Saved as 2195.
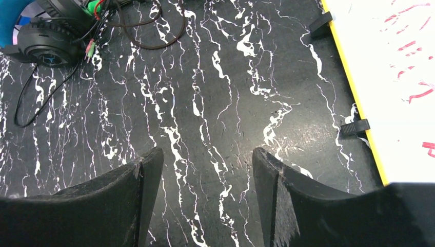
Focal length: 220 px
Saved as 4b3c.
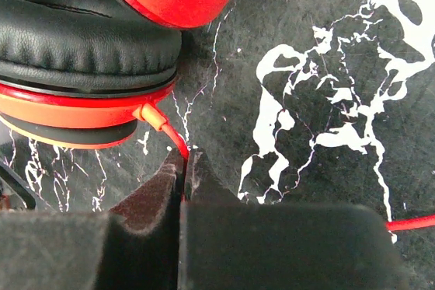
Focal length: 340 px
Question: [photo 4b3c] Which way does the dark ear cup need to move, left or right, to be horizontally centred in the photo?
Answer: right

